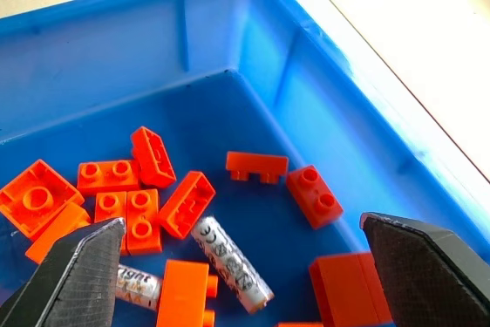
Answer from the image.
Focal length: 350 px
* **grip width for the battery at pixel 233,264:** 1.3 centimeters.
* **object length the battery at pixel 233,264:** 4.6 centimeters.
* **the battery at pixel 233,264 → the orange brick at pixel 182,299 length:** 2.6 centimeters.
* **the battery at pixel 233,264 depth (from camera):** 14.7 centimeters.
